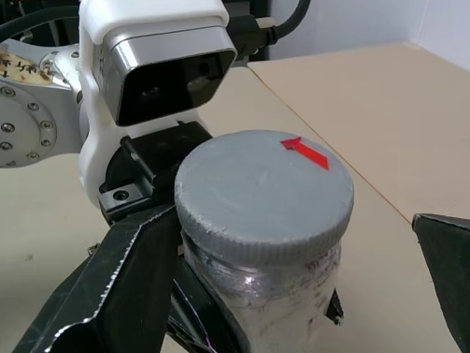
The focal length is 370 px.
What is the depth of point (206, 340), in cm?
11.2
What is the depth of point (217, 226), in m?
0.081
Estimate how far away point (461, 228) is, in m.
0.080
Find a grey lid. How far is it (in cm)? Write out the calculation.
Position in the image: (257, 205)
Edge pixels: (176, 198), (352, 198)
Apparent size = 352 - 176 = 176 px
Physical size ≈ 4.3 cm
Distance from the camera = focal length × physical size / apparent size = 370 × 4.3 / 176 = 9.0 cm
